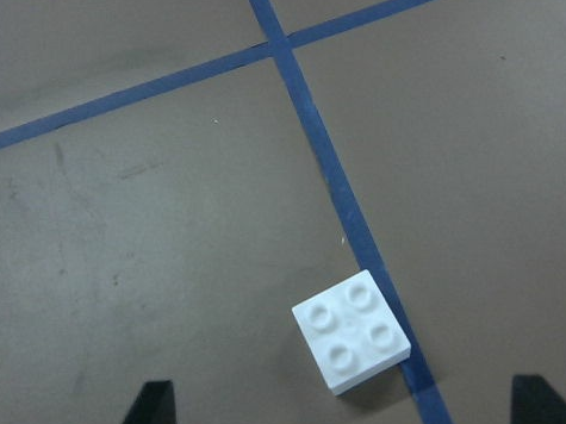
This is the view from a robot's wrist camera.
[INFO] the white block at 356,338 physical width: 3 cm
